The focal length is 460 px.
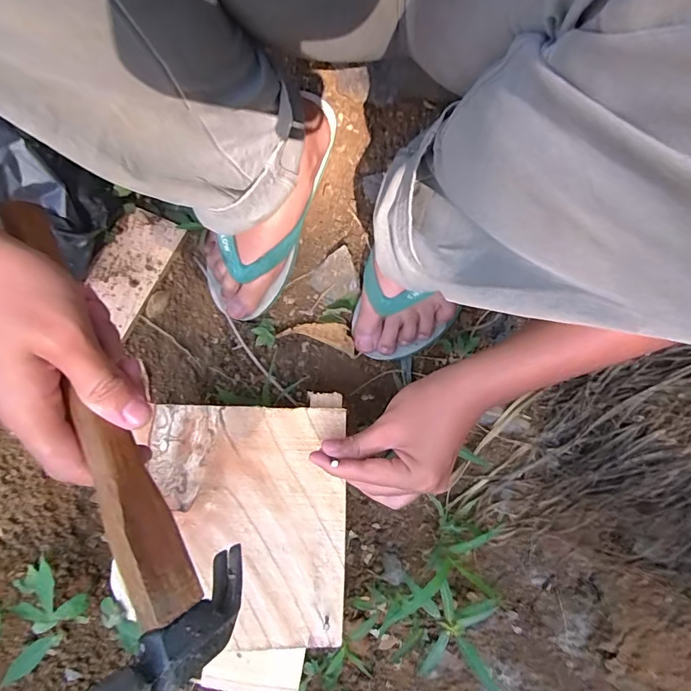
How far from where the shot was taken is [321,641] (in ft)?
1.255

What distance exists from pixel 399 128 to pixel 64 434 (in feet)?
1.541

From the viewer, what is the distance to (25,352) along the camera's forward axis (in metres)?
0.214

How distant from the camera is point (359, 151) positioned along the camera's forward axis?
534mm

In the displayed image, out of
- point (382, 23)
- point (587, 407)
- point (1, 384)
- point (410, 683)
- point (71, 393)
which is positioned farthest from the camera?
point (410, 683)

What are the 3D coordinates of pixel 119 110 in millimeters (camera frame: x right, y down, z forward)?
(-136, -142, 275)

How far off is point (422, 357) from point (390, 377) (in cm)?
4.1

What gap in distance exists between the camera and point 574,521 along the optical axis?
44.7cm

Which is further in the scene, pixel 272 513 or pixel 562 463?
pixel 562 463

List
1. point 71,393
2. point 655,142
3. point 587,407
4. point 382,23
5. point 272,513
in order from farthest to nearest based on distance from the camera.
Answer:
point 587,407
point 272,513
point 382,23
point 71,393
point 655,142

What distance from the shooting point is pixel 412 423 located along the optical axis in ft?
1.140

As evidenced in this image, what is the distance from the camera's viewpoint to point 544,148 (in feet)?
0.457

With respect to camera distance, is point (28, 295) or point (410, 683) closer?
point (28, 295)

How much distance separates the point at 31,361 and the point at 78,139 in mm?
135

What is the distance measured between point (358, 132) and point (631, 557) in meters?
0.515

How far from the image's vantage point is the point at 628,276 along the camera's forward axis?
13.4 cm

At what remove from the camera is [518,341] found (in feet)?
1.089

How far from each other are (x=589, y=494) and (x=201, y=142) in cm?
46.2

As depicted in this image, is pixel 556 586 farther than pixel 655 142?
Yes

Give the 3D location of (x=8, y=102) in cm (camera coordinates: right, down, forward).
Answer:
(-16.6, -12.0, 22.5)

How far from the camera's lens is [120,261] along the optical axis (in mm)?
511

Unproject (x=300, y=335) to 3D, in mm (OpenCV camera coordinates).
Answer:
(-52, -11, 530)

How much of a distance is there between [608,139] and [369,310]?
0.373 meters
